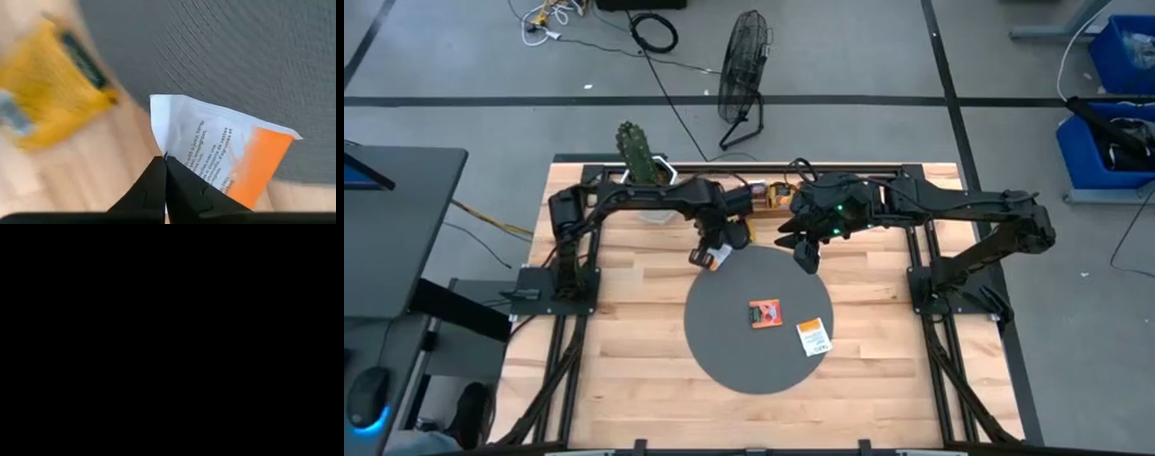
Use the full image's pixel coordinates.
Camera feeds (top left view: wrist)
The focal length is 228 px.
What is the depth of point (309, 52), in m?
0.134
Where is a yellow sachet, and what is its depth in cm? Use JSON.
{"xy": [41, 81], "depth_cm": 13.7}
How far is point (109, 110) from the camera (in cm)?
14.9
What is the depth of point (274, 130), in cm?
14.2
